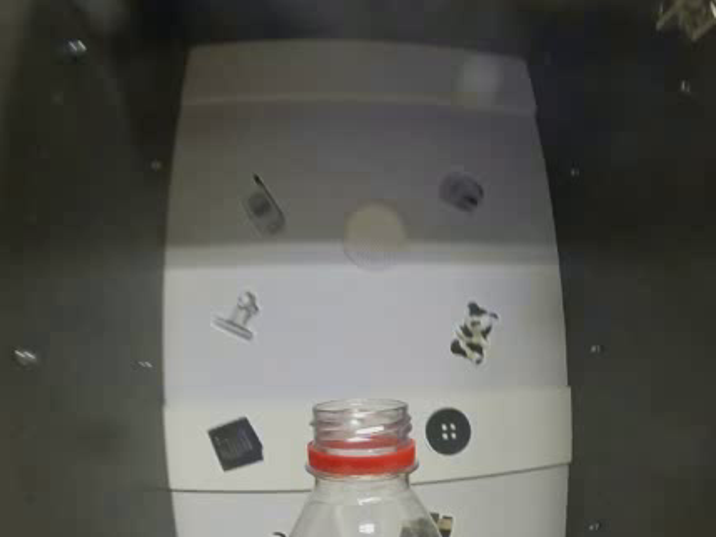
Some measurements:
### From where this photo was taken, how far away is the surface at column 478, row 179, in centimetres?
47.3 cm.

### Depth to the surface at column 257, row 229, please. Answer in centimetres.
43.2 cm.

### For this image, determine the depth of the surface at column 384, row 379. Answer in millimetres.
406 mm.

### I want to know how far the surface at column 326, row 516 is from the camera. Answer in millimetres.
121 mm.

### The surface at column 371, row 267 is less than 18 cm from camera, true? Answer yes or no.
No.

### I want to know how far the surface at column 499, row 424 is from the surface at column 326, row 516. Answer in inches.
12.5 in.

